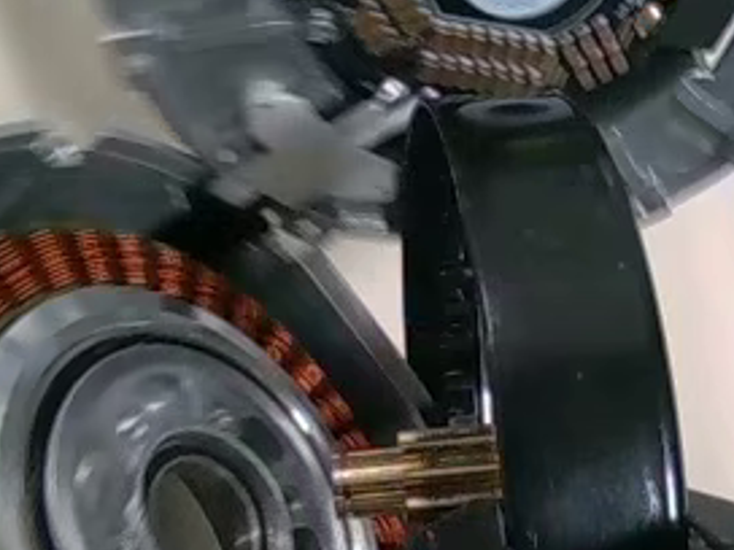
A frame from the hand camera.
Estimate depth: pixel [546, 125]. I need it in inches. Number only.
4.0
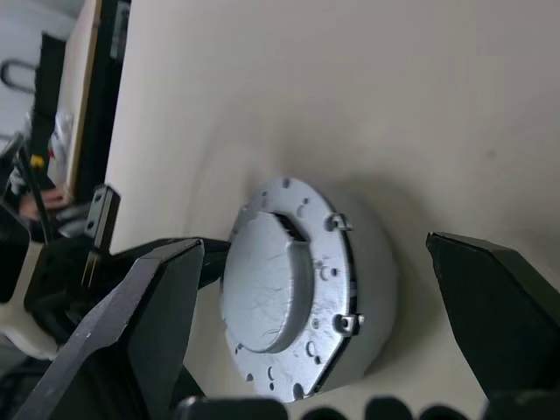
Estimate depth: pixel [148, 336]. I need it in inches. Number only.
2.5
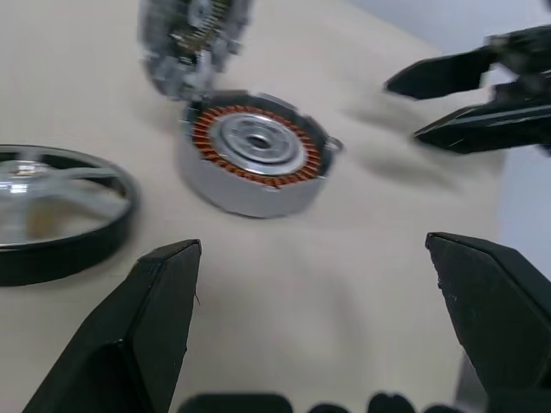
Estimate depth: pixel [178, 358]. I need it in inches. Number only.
3.1
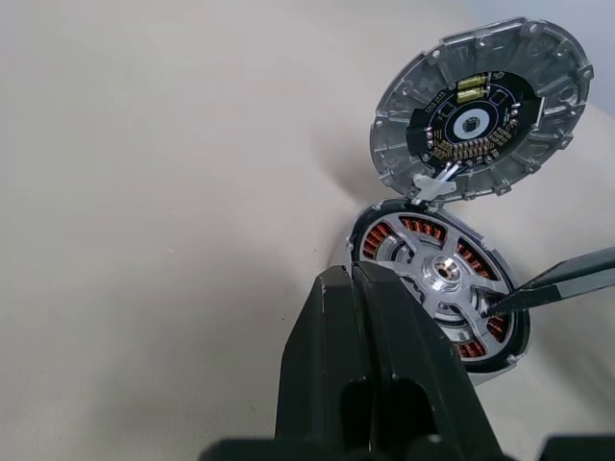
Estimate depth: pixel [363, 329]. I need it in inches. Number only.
2.8
